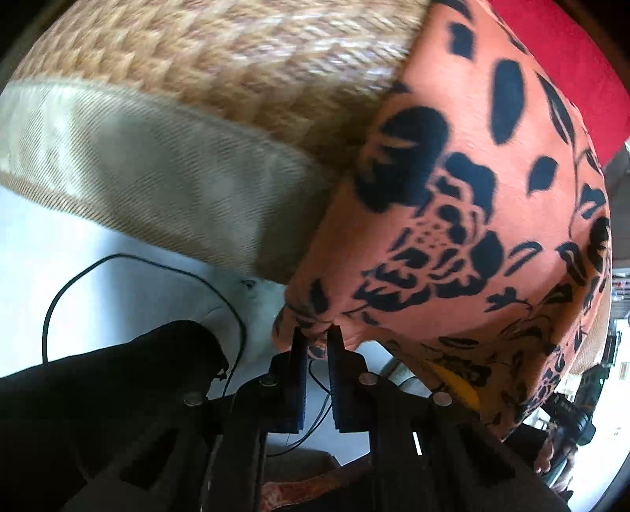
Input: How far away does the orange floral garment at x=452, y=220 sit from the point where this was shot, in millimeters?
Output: It's about 78 mm away.
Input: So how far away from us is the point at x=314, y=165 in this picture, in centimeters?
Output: Estimated at 7.9 cm.
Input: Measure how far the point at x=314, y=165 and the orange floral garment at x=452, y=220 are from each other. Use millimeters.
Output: ~54 mm
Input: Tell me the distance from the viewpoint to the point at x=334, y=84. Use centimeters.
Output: It's about 6.2 cm away.
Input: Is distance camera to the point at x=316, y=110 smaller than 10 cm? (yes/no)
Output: yes
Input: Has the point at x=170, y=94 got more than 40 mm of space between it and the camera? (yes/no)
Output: yes
